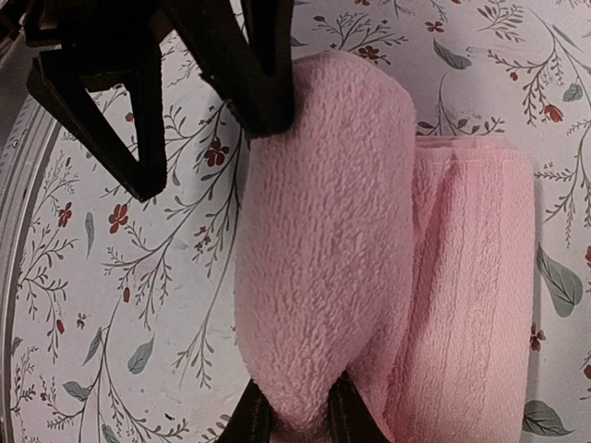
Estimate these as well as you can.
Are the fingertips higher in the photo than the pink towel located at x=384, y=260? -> No.
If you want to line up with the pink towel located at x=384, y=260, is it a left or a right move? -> Right for the pink towel located at x=384, y=260.
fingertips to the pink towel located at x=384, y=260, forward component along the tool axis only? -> About 0.011 m along the axis.
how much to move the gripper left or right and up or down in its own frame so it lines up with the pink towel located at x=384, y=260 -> Go 0.023 m to the right and 0.040 m up.
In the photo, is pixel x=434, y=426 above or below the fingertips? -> In the photo, pixel x=434, y=426 is below the fingertips.
